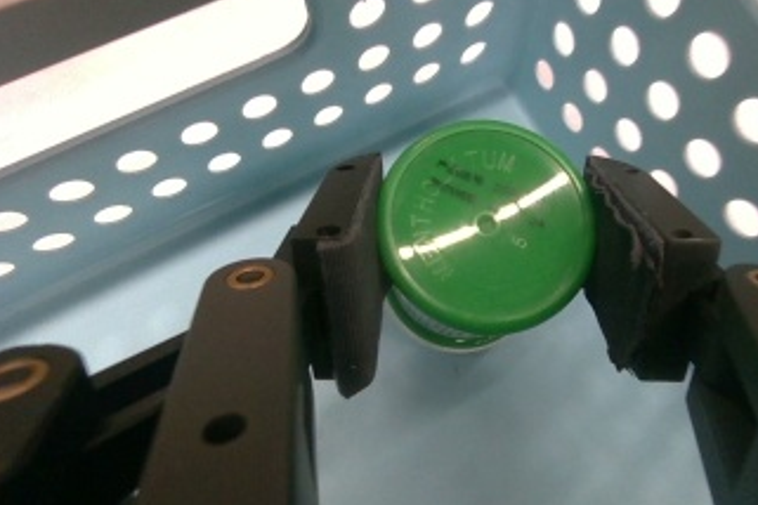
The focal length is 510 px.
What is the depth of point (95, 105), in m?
0.157
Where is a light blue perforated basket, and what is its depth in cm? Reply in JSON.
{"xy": [662, 62], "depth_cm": 10.6}
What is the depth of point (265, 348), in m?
0.061
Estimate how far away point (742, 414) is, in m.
0.071
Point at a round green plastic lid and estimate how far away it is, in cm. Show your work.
Pixel: (485, 201)
Endpoints: (465, 121), (506, 334)
Apparent size = sqrt((506 - 465)^2 + (334 - 121)^2) = 217 px
Physical size: about 3.9 cm
Distance = focal length * physical size / apparent size = 510 * 3.9 / 217 = 9.2 cm
